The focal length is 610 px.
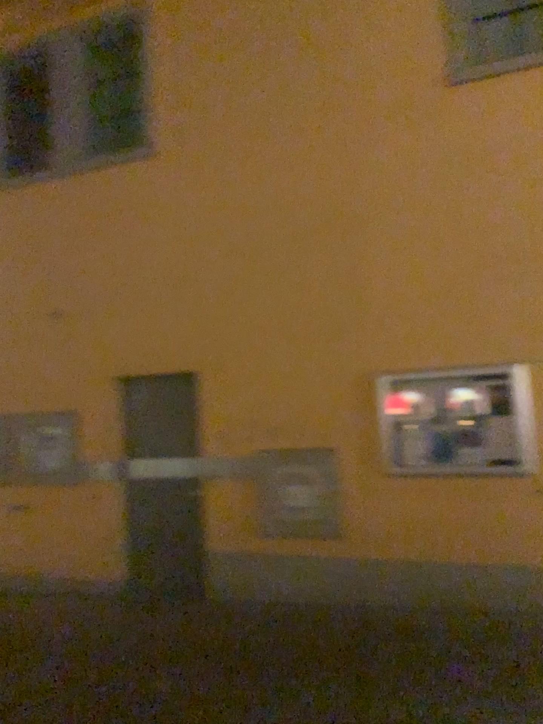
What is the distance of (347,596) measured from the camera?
16.0 ft

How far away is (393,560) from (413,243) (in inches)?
98.0

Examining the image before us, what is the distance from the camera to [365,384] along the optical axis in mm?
4906

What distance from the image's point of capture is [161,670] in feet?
12.9

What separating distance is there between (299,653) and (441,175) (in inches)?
144

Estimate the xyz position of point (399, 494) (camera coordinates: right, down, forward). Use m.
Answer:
(1.00, 1.10, 4.77)

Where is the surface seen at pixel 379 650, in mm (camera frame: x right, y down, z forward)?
(700, 1908, 3941)

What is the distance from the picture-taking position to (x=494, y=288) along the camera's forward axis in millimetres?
4609

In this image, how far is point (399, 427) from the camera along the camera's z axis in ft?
15.7

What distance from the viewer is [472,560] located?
453cm

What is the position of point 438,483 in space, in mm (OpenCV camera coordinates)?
(1278, 985, 4656)

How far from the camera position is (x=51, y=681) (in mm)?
3859

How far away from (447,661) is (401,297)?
8.48ft

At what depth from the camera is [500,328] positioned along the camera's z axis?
4.59 m

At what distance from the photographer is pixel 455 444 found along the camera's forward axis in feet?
15.2

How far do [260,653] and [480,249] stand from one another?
10.8ft
